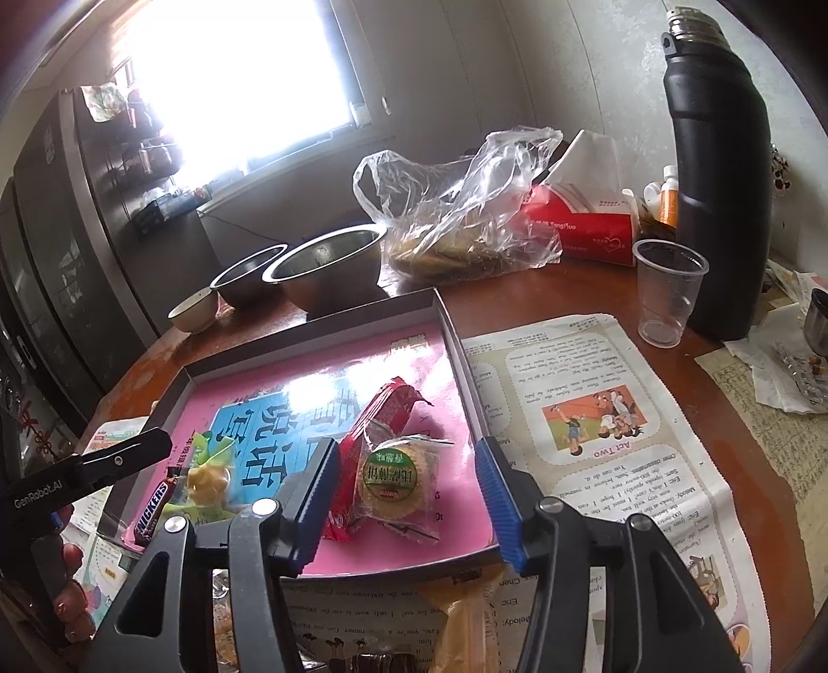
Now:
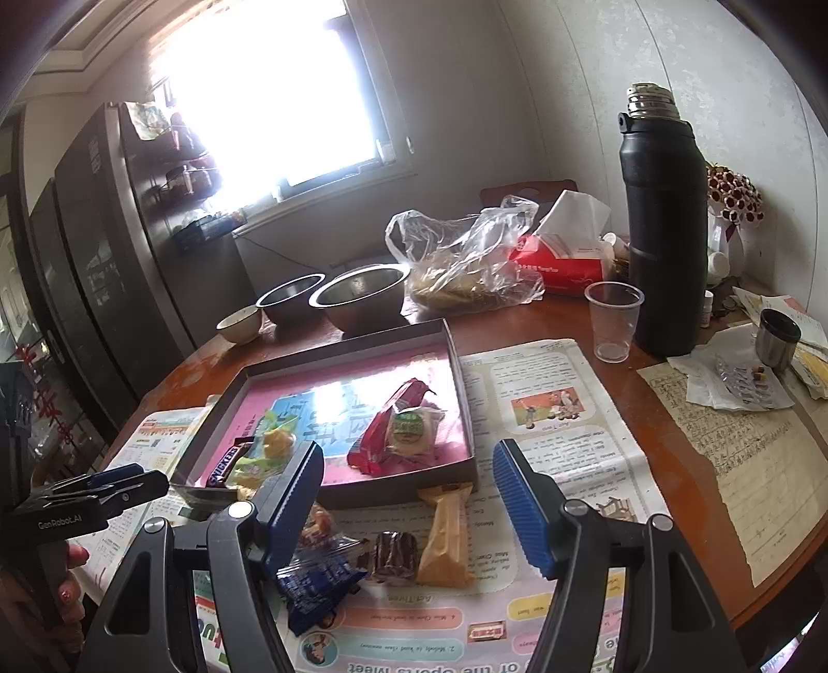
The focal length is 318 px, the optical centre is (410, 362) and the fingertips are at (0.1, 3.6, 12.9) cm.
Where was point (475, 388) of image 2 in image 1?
[487, 388]
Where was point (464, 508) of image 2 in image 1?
[491, 615]
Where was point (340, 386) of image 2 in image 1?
[298, 388]
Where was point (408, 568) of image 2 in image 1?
out of view
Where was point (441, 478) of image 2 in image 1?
[450, 570]
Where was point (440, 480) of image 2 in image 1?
[449, 571]
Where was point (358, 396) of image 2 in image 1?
[320, 404]
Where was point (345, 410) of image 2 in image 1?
[301, 427]
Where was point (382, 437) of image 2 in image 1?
[350, 487]
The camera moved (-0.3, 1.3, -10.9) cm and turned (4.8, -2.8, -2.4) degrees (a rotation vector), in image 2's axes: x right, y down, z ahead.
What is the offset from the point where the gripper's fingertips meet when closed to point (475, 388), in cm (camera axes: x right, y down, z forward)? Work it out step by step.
Match in image 1: (487, 388)
Lens distortion: small
Corrected for the turn = (487, 388) rotated by (-4.8, 2.8, 2.4) degrees = (503, 419)
Shift in y = 419 - 388 = 31 px
Pixels from centre = 419 - 362 = 57 px
Depth = (focal length · move down - pixels from centre · move ahead) / shift = (318 · 1.3 - 57 · (-10.9)) / 31 = (413.4 - (-621.3)) / 31 = 1034.7 / 31 = 33.4 cm
Right of the camera = (x - centre x) · depth / focal length = (475 - 410) · 33.4 / 318 = 6.8 cm
Down from the camera = (y - centre y) · depth / focal length = (388 - 362) · 33.4 / 318 = 2.7 cm
From the fingertips = (right, down, depth) - fingertips = (6.8, 2.7, 33.4) - (0.1, 3.6, 12.9) = (6.7, -0.9, 20.5) cm
Between the fingers? no
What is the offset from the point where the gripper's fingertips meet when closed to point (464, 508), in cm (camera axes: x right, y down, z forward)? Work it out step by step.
Match in image 1: (491, 615)
Lens distortion: too large to triangulate
Estimated depth ≈ 19.3 cm
Right of the camera ≈ 3.6 cm
Down from the camera ≈ 9.7 cm
From the fingertips = (right, down, depth) - fingertips = (3.6, 9.7, 19.3) - (0.1, 3.6, 12.9) = (3.5, 6.1, 6.4) cm
Between the fingers? no
